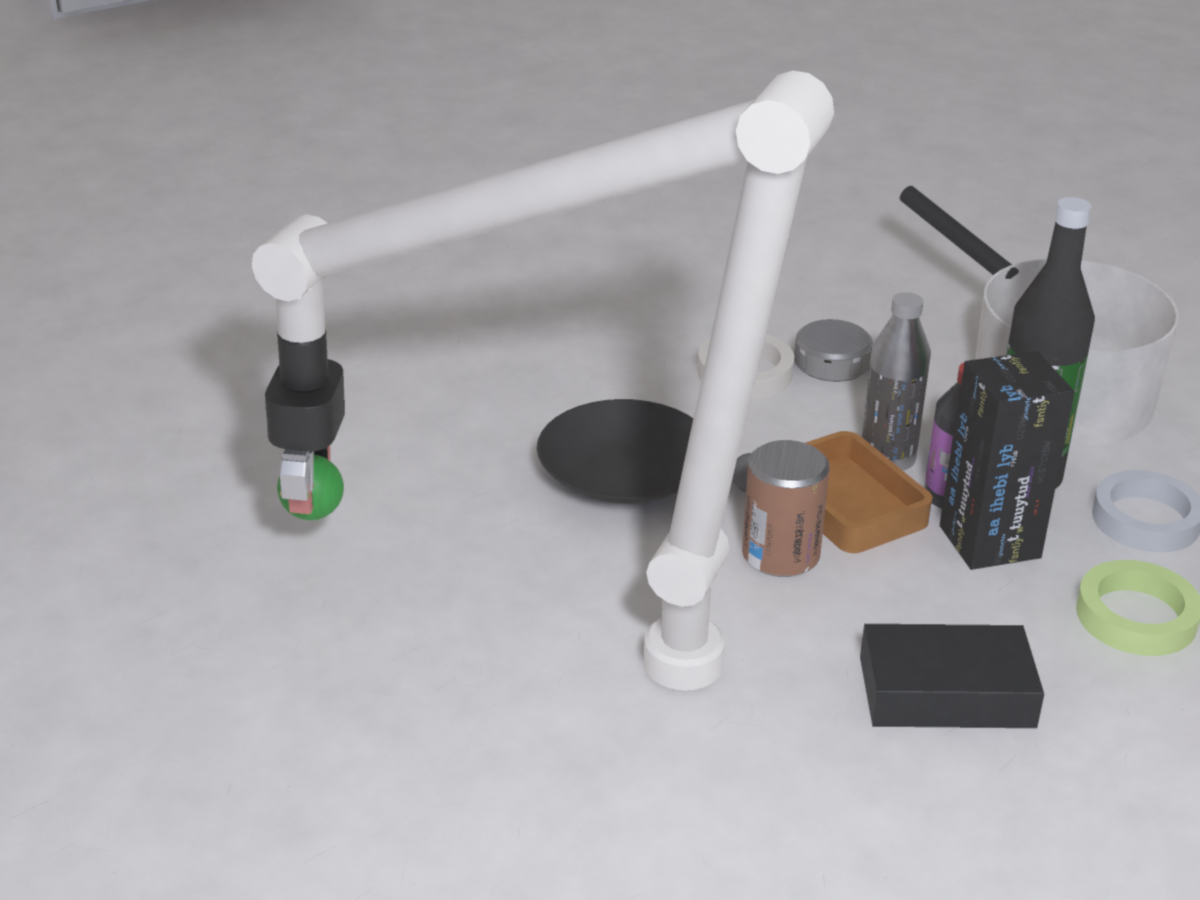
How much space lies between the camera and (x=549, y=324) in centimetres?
197.1

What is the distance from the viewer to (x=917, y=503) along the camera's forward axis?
1.637m

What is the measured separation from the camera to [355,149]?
2.362m

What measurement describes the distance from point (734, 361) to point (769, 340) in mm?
634

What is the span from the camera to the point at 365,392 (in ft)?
6.059

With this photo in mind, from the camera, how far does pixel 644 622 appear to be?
5.035ft

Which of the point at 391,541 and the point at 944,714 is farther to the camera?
the point at 391,541

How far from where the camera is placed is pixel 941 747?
140.7 centimetres

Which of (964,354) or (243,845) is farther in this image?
(964,354)

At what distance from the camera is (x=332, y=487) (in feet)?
5.029

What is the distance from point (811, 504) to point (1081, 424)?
1.252 ft

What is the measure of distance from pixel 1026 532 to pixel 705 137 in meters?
0.597

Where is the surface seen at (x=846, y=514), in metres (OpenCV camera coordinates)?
(0.241, 0.063, 1.667)

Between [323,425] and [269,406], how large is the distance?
0.049m

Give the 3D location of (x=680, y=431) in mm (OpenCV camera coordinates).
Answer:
(83, -19, 1754)

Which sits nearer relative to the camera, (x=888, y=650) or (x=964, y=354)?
(x=888, y=650)

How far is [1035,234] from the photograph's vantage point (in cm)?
217.0

